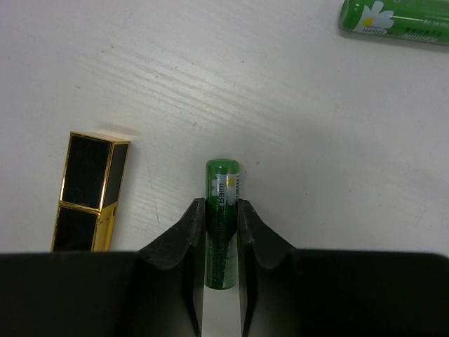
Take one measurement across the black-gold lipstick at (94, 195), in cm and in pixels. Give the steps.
Real span ≈ 2.8 cm
Endpoints: (61, 190), (118, 200)
Apparent span = √((118 - 61)² + (200 - 190)²) = 58 px
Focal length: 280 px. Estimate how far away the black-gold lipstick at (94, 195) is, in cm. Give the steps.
Distance from the camera = focal length · real span / apparent span = 280 · 2.8 / 58 = 13.5 cm
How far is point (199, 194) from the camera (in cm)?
15.6
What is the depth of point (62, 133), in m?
0.154
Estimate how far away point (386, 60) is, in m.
0.147
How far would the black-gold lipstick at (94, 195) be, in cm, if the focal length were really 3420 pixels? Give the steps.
Distance from the camera = focal length · real span / apparent span = 3420 · 2.8 / 58 = 165.1 cm
